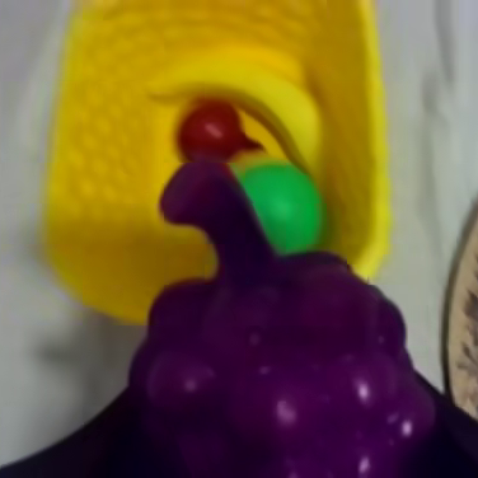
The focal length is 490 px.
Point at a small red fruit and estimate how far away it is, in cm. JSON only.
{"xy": [212, 126], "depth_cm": 35.5}
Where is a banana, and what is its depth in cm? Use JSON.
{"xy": [266, 94], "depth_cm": 37.2}
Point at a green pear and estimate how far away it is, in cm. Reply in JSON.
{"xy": [285, 204], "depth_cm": 32.3}
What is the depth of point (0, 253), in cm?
40.1
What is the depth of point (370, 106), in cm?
27.7
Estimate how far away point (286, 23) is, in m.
0.346
